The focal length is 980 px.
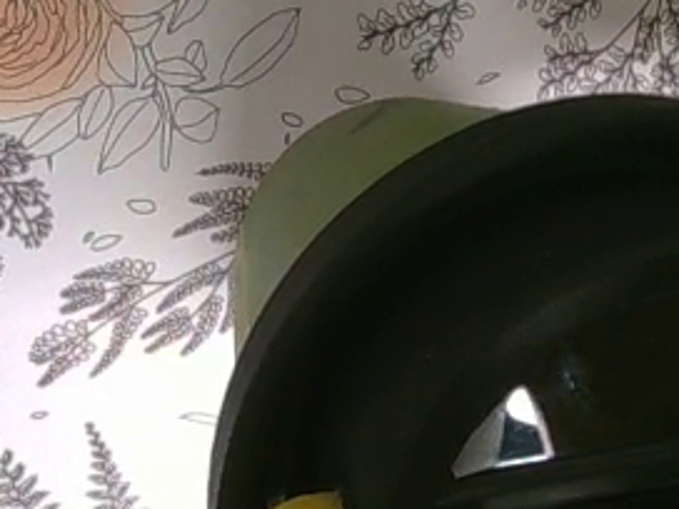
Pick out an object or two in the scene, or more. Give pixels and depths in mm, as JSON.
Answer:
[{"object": "round black lid", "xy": [630, 300], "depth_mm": 84}]

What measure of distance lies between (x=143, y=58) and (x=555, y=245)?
122 mm

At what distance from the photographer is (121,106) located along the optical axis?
190 mm

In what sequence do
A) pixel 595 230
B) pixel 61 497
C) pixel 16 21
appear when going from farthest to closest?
pixel 61 497 > pixel 16 21 > pixel 595 230

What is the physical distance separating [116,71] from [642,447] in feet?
0.43

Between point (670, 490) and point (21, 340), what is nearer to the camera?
point (670, 490)

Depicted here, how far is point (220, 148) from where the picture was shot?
0.20m

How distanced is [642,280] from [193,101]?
0.13 meters

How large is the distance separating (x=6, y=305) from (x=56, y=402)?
23 mm

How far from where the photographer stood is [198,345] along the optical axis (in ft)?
0.68

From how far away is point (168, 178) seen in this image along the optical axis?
0.642 feet

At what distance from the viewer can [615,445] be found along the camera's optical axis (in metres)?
0.09

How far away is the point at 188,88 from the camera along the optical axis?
7.53 inches

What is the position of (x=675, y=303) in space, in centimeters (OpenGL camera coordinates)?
(3.1, -0.4, -8.8)

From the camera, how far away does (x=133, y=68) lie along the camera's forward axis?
0.617 ft

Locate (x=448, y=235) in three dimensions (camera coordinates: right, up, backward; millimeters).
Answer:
(10, 2, -93)

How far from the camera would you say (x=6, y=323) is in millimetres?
198
